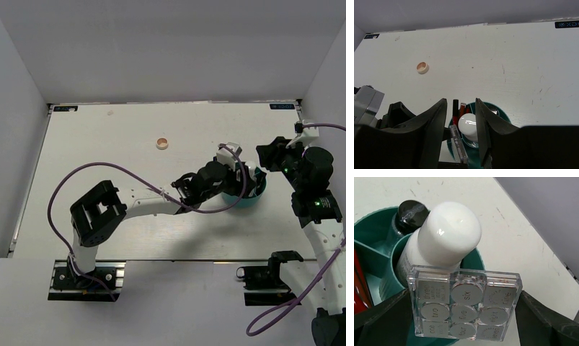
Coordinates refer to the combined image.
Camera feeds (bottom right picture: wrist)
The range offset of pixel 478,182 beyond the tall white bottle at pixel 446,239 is 305 mm.
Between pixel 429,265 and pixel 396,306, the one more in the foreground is pixel 396,306.
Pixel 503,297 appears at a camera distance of 133 mm.
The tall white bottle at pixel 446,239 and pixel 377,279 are 161 mm apart.
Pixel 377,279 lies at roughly 253 mm from the camera.
